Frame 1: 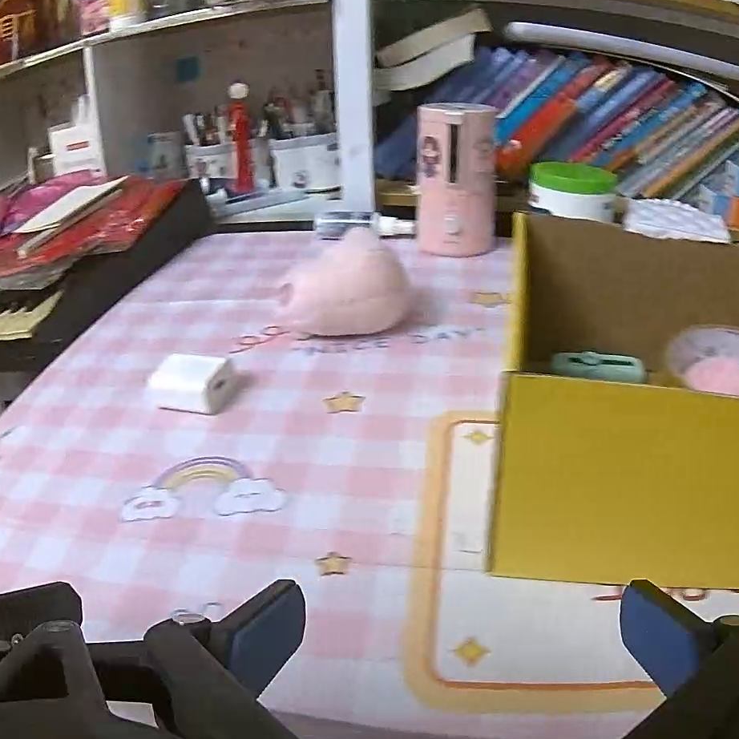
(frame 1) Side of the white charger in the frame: left.
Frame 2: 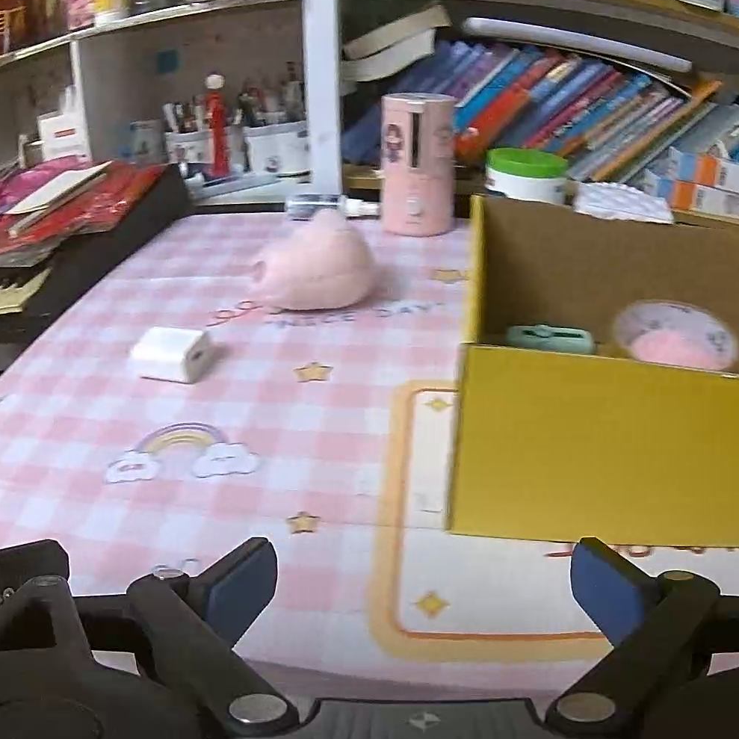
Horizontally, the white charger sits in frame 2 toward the left.
